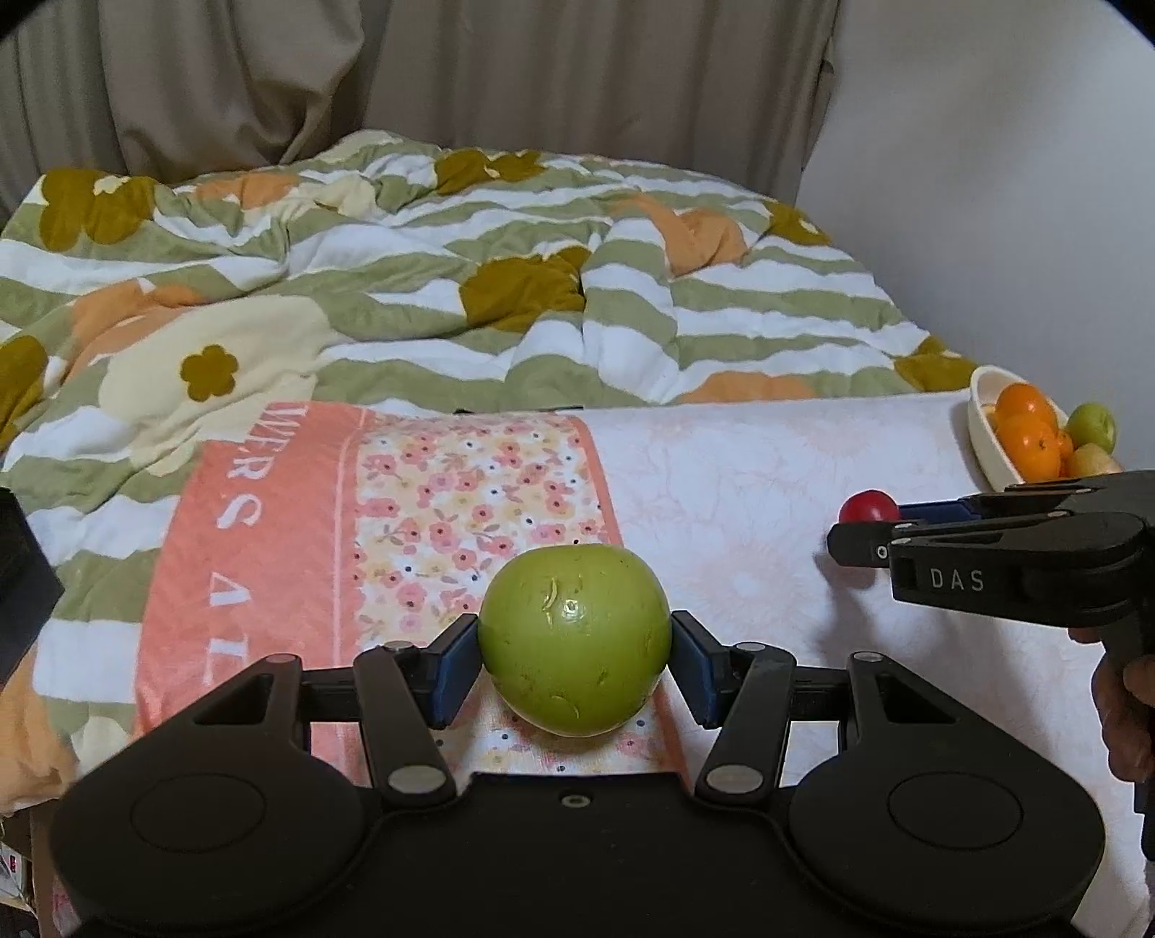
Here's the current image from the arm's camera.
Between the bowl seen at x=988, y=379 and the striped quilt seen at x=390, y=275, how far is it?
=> Somewhere around 66 cm.
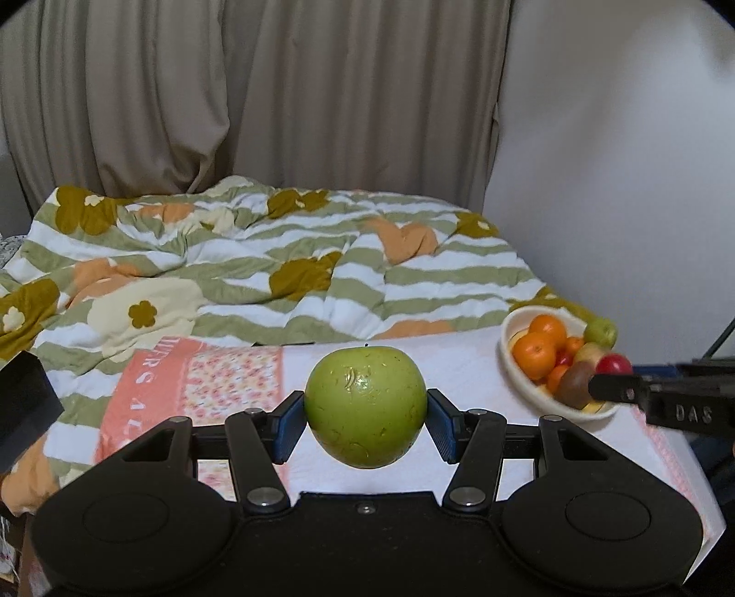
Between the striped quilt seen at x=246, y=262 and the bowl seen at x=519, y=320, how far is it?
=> Somewhere around 65 cm.
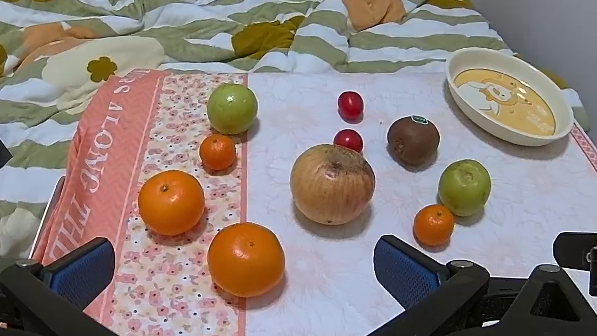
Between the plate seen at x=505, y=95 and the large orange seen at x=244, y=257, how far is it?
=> Somewhere around 45 cm.
